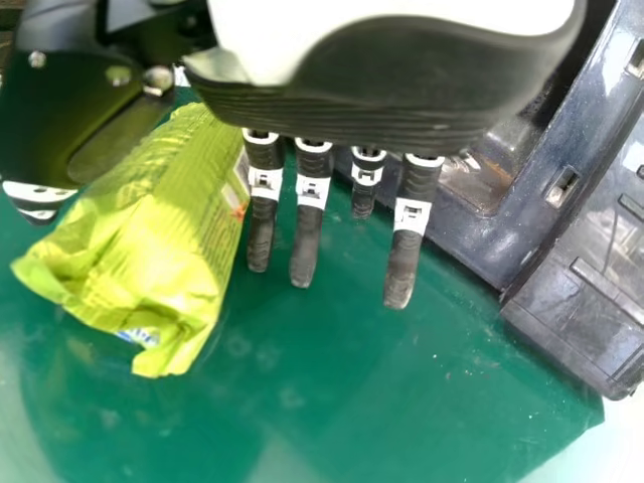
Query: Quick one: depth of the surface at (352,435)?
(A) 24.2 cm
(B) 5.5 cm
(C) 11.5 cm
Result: C
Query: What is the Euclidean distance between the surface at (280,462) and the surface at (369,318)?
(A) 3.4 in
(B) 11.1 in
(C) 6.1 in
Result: A
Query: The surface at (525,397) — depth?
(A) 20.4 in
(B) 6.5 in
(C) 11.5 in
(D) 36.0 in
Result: B
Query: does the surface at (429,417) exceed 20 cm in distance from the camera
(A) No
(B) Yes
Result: A
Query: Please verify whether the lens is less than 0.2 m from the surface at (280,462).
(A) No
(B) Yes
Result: B
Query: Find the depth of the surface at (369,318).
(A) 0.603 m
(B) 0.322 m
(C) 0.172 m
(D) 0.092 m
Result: C
